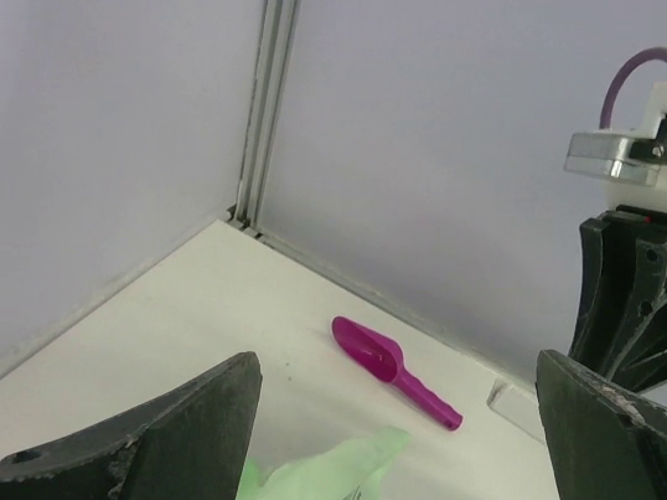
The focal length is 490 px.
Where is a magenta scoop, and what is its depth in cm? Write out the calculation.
Location: (368, 348)
Edges: (334, 319), (462, 419)
Span in pixels = sqrt((462 - 334)**2 + (419 - 319)**2) = 162 px
True span ~ 22.8 cm
Distance = focal length * true span / span in pixels = 490 * 22.8 / 162 = 69.0 cm
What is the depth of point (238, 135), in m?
0.739
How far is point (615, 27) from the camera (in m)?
0.536
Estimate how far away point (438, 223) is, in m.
0.751
